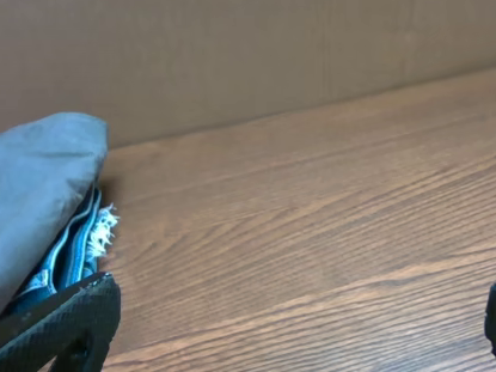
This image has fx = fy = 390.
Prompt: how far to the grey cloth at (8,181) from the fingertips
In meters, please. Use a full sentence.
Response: The separation between the fingertips and the grey cloth at (8,181) measures 0.394 meters.

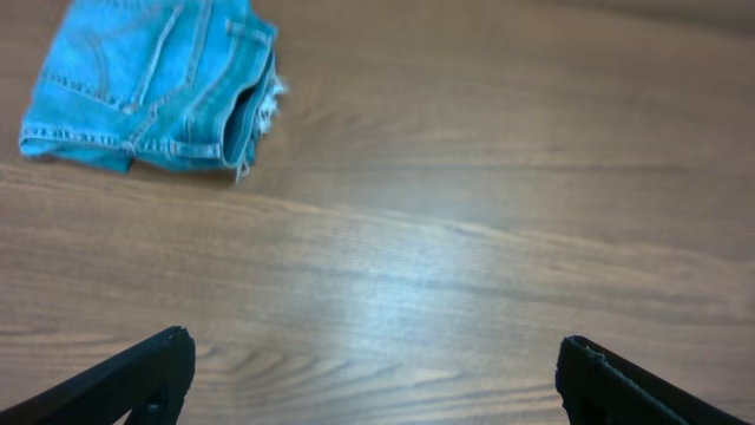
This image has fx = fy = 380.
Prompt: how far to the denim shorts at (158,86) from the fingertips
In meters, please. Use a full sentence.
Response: The separation between the fingertips and the denim shorts at (158,86) measures 0.417 meters.

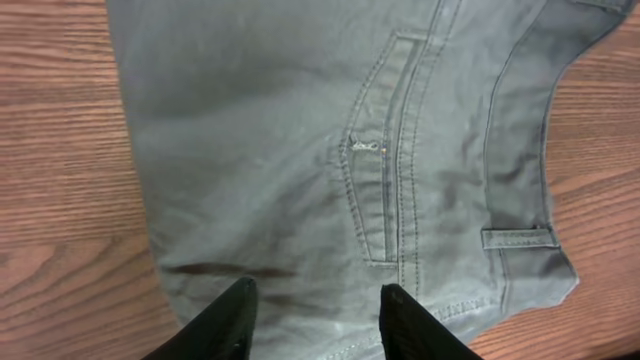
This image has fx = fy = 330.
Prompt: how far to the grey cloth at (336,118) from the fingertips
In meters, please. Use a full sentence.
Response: The separation between the fingertips and the grey cloth at (336,118) measures 0.128 meters.

